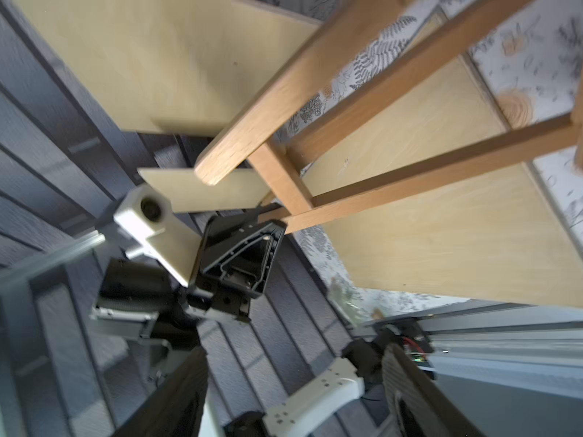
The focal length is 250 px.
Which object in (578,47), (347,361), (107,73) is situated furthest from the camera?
(347,361)

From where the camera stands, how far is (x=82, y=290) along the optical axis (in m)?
0.764

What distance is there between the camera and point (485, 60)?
216 millimetres

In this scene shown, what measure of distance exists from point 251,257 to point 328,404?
14.92 inches

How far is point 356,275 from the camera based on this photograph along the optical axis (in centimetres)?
57.2

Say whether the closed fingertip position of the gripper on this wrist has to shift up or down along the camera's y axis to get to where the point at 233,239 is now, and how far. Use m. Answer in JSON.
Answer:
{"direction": "up", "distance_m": 0.035}

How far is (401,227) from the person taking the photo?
38.6 cm

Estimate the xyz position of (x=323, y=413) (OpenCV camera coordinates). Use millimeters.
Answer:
(58, 333, 444)

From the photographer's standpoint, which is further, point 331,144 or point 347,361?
point 347,361

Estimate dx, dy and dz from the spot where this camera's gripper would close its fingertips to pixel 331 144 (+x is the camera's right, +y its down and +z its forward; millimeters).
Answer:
(27, -100, 78)

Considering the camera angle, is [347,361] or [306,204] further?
[347,361]

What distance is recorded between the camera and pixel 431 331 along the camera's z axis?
1.454 ft

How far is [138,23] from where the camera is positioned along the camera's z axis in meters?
0.265

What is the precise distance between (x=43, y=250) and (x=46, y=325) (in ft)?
0.739

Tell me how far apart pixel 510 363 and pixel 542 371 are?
0.118ft

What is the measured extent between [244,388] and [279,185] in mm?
772

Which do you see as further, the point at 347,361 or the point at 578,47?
the point at 347,361

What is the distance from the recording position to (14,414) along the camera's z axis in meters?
0.624

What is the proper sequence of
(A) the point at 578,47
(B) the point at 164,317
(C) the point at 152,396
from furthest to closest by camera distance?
(B) the point at 164,317
(A) the point at 578,47
(C) the point at 152,396

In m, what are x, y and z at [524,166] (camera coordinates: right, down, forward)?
(0.213, -0.044, 0.222)

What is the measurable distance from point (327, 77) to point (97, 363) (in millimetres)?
925

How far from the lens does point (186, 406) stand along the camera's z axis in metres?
0.080

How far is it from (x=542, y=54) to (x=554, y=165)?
8.5 cm

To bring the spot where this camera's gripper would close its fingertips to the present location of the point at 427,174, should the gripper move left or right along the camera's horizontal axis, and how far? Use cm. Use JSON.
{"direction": "right", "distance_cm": 9.0}

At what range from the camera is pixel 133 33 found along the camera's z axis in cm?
27.9

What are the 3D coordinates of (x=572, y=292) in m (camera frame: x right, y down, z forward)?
(0.269, 0.067, 0.231)

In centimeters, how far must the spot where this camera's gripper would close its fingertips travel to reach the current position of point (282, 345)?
79.1
